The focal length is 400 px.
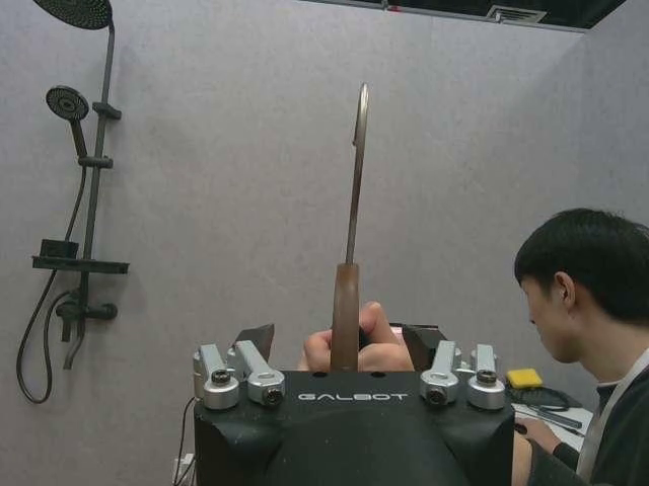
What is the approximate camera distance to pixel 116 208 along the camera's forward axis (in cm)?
146.2

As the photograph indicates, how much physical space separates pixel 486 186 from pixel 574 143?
41.6 centimetres

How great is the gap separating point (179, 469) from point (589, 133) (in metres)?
1.975

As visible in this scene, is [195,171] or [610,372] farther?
[195,171]

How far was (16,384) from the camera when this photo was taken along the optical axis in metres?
1.405

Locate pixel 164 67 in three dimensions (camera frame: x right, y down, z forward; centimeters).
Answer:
(-59.1, -67.4, 149.9)

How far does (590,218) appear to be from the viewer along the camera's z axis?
655mm

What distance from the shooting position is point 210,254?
58.19 inches

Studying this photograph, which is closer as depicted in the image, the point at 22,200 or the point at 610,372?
the point at 610,372

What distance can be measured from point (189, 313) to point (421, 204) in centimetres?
97.0

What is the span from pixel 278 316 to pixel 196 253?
0.384 m

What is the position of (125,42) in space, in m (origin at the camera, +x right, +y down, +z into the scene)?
(-0.740, -0.769, 1.493)

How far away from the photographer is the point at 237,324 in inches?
57.98

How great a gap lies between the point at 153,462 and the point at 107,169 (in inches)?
42.85

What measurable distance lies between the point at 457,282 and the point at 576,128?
803 mm

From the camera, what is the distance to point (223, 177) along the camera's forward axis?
149.5cm

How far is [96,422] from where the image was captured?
142.0cm

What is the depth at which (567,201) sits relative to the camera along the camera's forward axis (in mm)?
1551

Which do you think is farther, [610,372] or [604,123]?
[604,123]

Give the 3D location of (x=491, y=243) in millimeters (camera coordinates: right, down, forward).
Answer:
(668, -4, 1551)

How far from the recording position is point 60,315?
1.368 m
